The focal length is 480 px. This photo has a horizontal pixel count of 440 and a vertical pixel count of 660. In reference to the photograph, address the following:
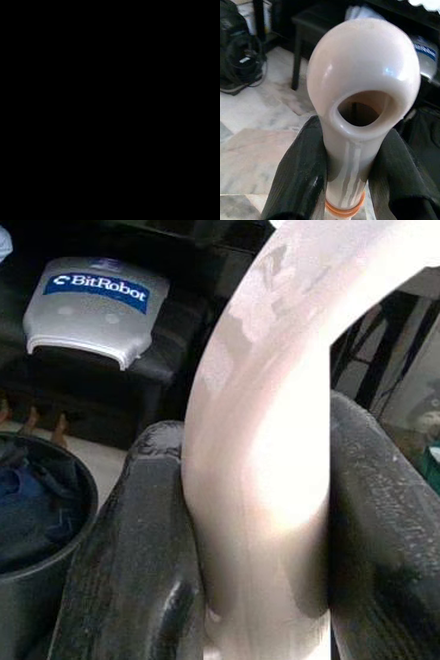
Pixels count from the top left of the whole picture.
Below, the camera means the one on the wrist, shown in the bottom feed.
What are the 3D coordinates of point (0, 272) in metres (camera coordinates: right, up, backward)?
(-0.326, 0.248, -0.701)

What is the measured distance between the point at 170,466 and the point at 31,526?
0.596m

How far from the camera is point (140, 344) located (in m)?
0.646

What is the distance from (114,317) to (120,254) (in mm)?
168

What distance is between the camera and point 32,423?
1057 millimetres

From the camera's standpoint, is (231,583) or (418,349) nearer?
(231,583)

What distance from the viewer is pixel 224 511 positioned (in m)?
0.063

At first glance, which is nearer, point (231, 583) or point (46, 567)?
point (231, 583)

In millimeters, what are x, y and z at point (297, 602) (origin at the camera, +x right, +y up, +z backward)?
(11, -24, -72)

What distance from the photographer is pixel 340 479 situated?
6.2 centimetres

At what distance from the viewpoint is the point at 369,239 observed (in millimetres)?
83

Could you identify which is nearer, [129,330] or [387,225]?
[387,225]

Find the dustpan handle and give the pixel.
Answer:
[284, 401]

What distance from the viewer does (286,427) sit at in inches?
2.35

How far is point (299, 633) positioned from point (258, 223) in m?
0.593

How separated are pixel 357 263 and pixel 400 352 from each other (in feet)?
2.347

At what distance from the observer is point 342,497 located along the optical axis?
2.43 inches

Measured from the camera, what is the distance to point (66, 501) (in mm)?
662
